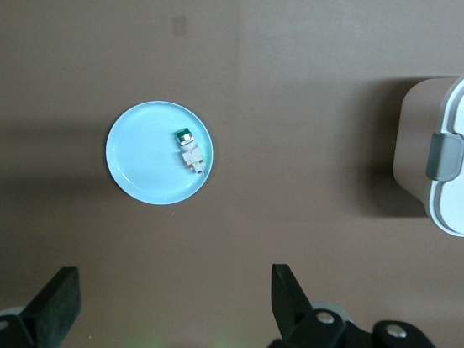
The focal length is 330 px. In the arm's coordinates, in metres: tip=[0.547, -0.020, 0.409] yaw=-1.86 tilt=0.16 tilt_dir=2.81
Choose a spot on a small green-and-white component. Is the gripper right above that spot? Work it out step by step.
Small green-and-white component: at (190, 148)
Going straight down, the gripper lands at: (193, 127)
Error right in the picture ≈ -0.004 m
Error up in the picture ≈ -0.031 m
Picture right, in the arm's axes = (cos(yaw), sin(yaw)) = (cos(-1.86), sin(-1.86)) = (-0.285, -0.958)
Picture up, in the arm's axes = (-sin(yaw), cos(yaw)) = (0.958, -0.285)
Move = error right × picture right + error up × picture up = -0.004 × (-0.285, -0.958) + (-0.031) × (0.958, -0.285) = (-0.029, 0.013) m
Target = tip + move = (0.547, -0.020) + (-0.029, 0.013) = (0.518, -0.007) m
Length of the move = √((-0.029)² + 0.013²) = 0.032 m
Lined up (within 0.02 m)? 0.032 ≥ 0.02, so no
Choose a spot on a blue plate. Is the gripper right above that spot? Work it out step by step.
Blue plate: at (140, 159)
Going straight down, the gripper lands at: (193, 127)
Error right in the picture ≈ -0.094 m
Error up in the picture ≈ -0.055 m
Picture right, in the arm's axes = (cos(yaw), sin(yaw)) = (cos(-1.86), sin(-1.86)) = (-0.285, -0.958)
Picture up, in the arm's axes = (-sin(yaw), cos(yaw)) = (0.958, -0.285)
Move = error right × picture right + error up × picture up = -0.094 × (-0.285, -0.958) + (-0.055) × (0.958, -0.285) = (-0.026, 0.106) m
Target = tip + move = (0.547, -0.020) + (-0.026, 0.106) = (0.521, 0.086) m
Length of the move = √((-0.026)² + 0.106²) = 0.109 m
Lined up (within 0.02 m)? 0.109 ≥ 0.02, so no
